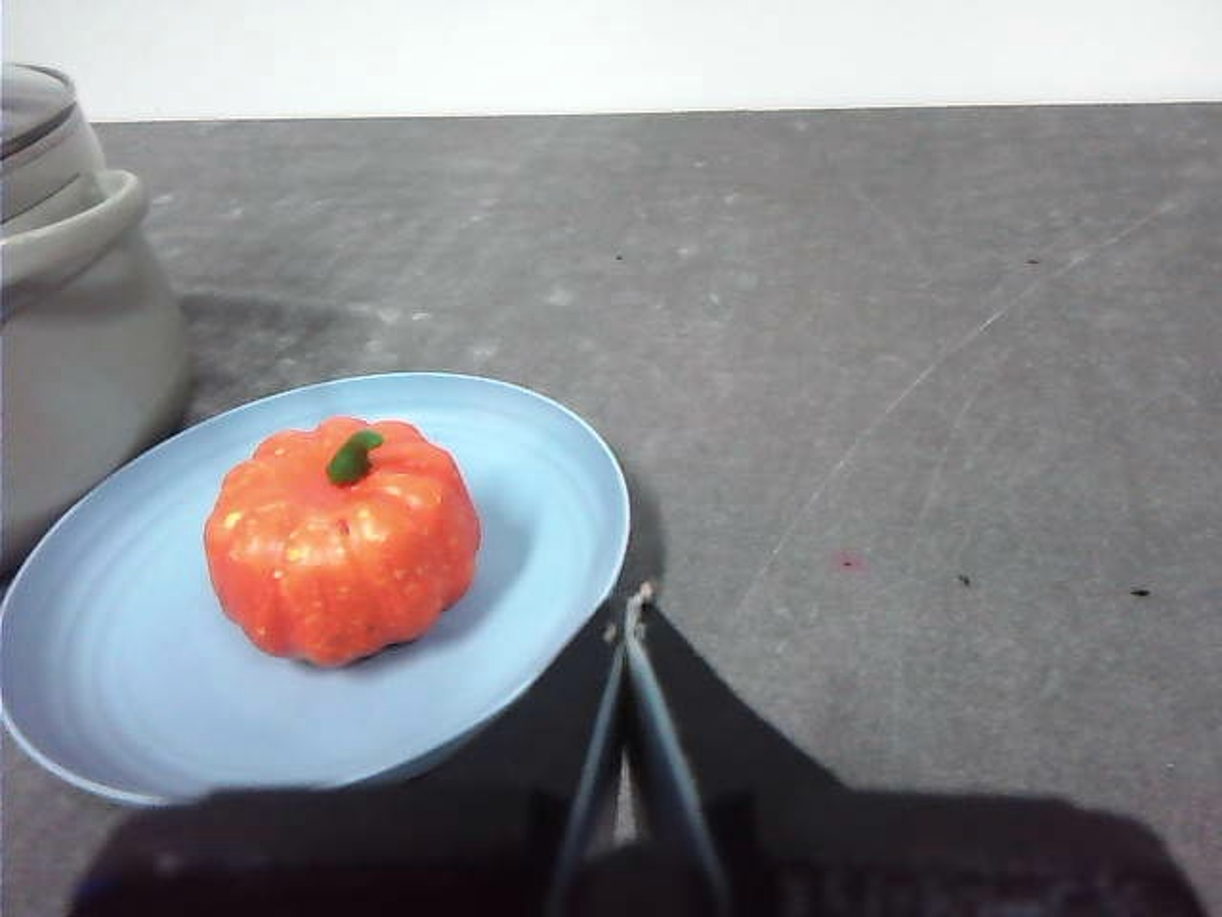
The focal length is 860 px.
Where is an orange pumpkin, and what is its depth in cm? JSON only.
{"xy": [340, 535], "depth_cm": 24.1}
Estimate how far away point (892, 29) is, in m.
0.665
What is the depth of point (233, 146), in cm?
73.6
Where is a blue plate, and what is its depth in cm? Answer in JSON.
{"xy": [142, 698], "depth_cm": 26.4}
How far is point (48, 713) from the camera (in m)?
0.248
